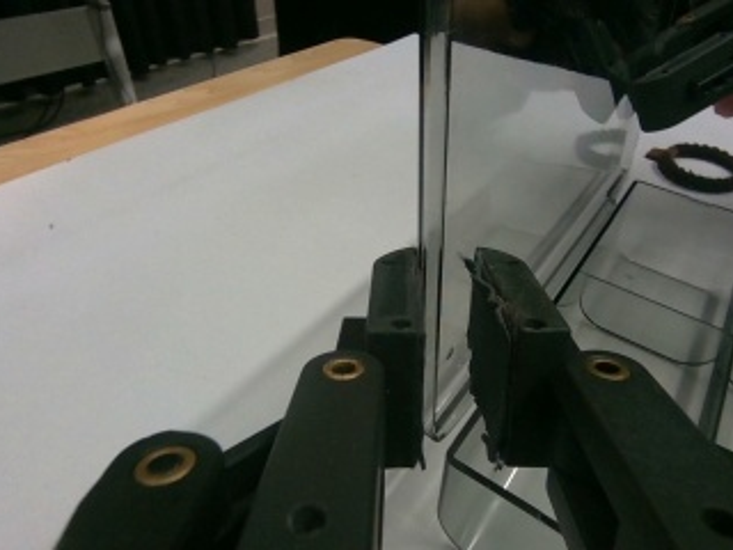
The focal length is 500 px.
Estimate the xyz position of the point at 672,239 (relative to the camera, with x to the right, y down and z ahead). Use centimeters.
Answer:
(17.4, -2.0, 27.0)

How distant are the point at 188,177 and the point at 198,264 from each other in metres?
0.089

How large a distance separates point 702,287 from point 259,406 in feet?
0.722

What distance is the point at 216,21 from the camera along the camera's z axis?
87.05 inches

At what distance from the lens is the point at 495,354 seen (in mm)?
82

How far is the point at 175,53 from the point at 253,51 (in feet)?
1.214

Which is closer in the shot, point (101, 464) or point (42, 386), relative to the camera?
point (101, 464)

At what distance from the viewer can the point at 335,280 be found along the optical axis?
24.3cm

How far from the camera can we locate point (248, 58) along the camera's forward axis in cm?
233.8

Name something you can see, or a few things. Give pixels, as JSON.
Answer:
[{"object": "small dark ring", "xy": [699, 168]}]

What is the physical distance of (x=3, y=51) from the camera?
1.557m

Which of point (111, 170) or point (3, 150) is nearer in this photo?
point (111, 170)

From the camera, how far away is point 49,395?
0.633ft

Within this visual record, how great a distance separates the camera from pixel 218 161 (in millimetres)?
332

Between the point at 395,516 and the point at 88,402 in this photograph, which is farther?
the point at 88,402

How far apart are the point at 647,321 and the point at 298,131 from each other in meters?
0.266

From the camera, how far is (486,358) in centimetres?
8.5

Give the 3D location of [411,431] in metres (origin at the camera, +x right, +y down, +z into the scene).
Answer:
(0.007, 0.025, 0.078)
